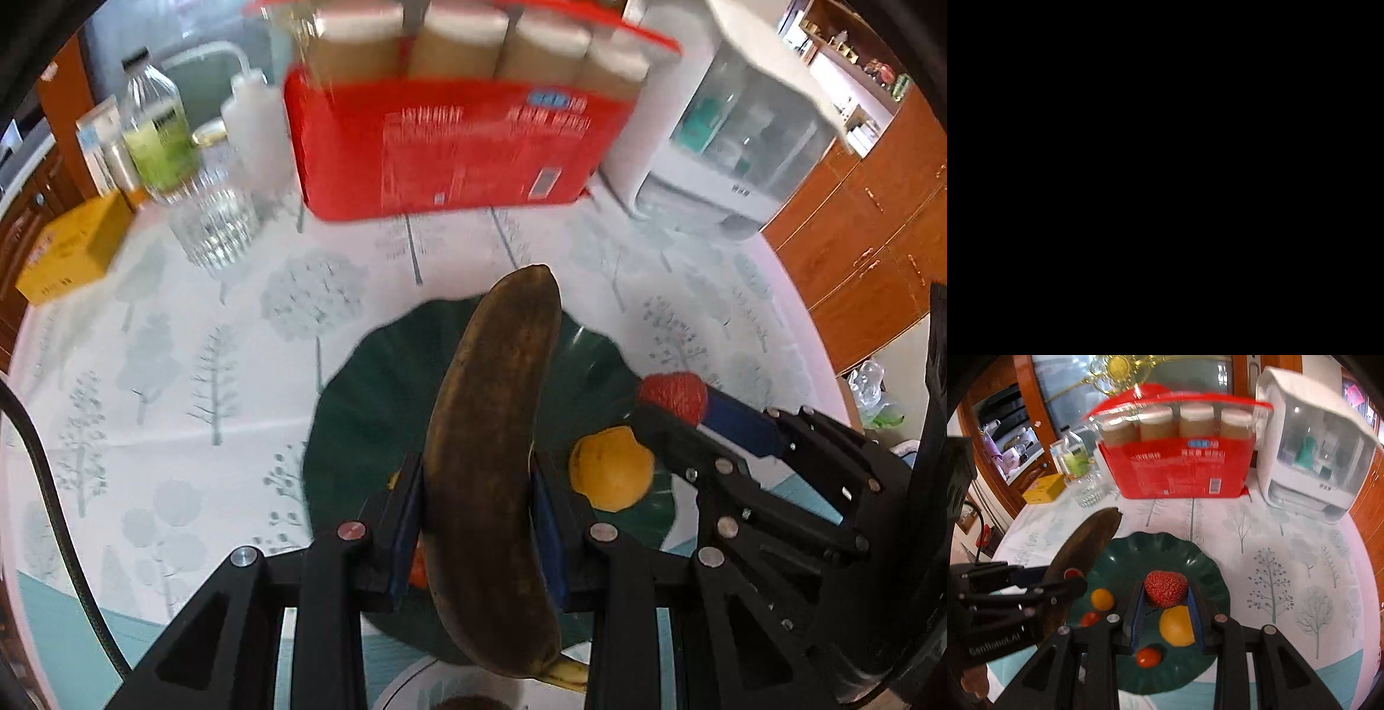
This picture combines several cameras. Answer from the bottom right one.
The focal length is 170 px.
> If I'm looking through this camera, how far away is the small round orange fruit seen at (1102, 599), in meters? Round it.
0.21 meters.
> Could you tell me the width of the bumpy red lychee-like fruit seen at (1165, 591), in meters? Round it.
0.03 meters.
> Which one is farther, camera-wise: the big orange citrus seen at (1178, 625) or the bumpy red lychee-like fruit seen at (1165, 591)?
The big orange citrus.
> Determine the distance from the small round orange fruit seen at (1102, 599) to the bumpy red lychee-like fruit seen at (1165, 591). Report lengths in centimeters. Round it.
14 centimeters.
